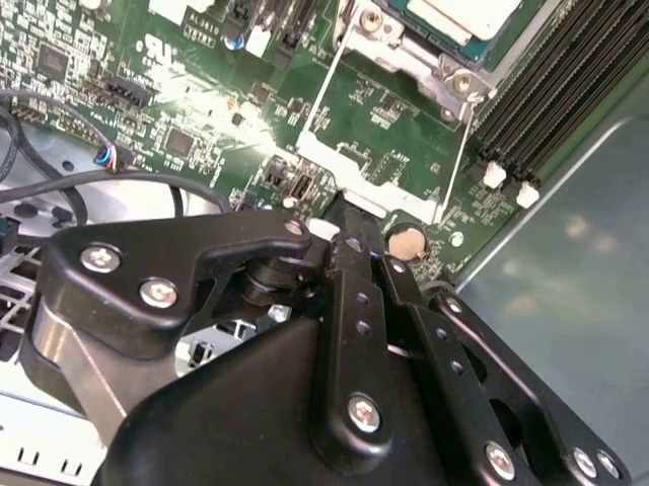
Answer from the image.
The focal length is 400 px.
**The point at 50,152 vs the point at 80,256: is the first one farther from the camera?**
yes

**The point at 414,429 vs the point at 446,285: is the first one farther from the camera?**
no

**Estimate depth: the point at 271,358.**
7.2 centimetres

**Need depth of the point at 220,253 from the camera.**
9.0 centimetres

**How far is the point at 480,386 from where the picture was taken?**
8.3 centimetres

**Tell me the distance between the point at 50,152 and the point at 414,429.**
21.5 centimetres

